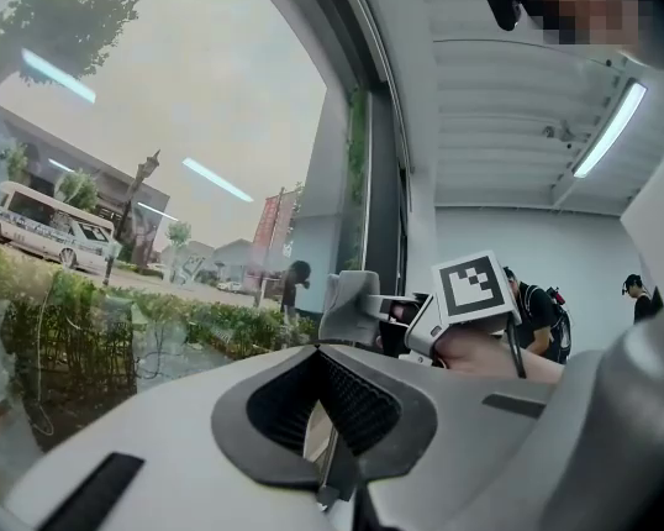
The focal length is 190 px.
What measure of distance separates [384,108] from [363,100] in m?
0.138

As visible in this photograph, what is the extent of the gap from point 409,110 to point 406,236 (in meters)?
1.003

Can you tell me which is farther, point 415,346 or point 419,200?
point 419,200

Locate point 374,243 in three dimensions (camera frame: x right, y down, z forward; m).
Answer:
(0.159, -0.080, 0.685)

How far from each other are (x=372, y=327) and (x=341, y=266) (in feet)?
1.438

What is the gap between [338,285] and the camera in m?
0.276

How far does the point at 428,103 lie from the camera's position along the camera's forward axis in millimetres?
1016

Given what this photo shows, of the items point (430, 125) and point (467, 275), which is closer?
point (467, 275)

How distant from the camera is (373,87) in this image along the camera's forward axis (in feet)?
2.911

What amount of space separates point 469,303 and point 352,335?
16.6 centimetres

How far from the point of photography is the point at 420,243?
1534mm

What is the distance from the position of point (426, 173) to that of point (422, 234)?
64.7 cm

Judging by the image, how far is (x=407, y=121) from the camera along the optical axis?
1169 mm

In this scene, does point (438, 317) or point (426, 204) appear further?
point (426, 204)

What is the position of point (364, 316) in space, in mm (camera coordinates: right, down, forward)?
(48, 75, 269)

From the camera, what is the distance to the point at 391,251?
0.673m

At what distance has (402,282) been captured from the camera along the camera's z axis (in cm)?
148.6

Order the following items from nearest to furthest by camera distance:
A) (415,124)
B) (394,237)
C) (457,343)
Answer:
(457,343) → (394,237) → (415,124)

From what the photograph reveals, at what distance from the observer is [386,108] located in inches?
32.97

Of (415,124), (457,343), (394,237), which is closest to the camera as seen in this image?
(457,343)

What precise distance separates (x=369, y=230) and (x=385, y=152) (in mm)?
404

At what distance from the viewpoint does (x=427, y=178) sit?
1622 mm

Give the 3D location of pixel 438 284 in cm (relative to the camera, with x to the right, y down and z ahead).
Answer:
(10.4, 1.9, 17.1)
